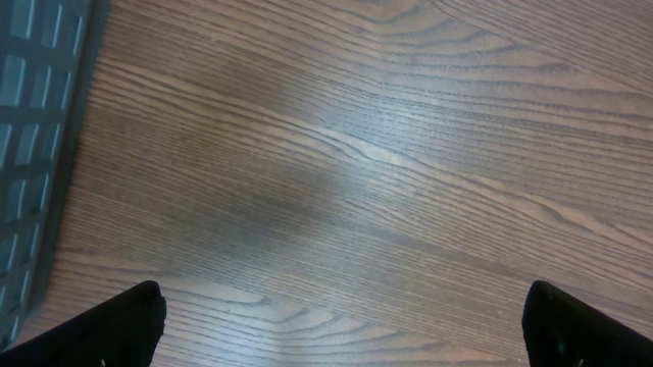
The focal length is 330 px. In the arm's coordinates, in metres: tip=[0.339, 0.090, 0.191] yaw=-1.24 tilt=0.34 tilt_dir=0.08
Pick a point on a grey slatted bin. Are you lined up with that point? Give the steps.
Grey slatted bin: pixel (51, 29)
Where the gripper would land: (307, 194)
Gap right in the image: about -0.149 m
Gap up in the image: about 0.110 m
Image right, in the arm's axes = (cos(yaw), sin(yaw)) = (cos(-1.24), sin(-1.24)) = (0.325, -0.946)
Image up, in the arm's axes = (-sin(yaw), cos(yaw)) = (0.946, 0.325)
Move = gap right * image right + gap up * image up = -0.149 * (0.325, -0.946) + 0.110 * (0.946, 0.325) = (0.056, 0.177) m
Target = tip + move = (0.339, 0.090) + (0.056, 0.177) = (0.395, 0.267) m
Length of the move = sqrt(0.056^2 + 0.177^2) = 0.186 m
Lined up (within 0.02 m)? 0.186 >= 0.02, so no
